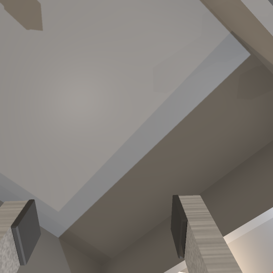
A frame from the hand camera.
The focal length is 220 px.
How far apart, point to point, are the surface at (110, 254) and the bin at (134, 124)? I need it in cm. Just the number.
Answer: 18.4
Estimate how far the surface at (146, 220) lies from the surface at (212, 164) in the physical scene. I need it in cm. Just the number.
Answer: 10.0
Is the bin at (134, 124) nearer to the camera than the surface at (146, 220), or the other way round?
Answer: bin at (134, 124)
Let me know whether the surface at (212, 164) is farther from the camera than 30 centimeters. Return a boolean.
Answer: False
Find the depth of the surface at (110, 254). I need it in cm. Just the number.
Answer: 28.1
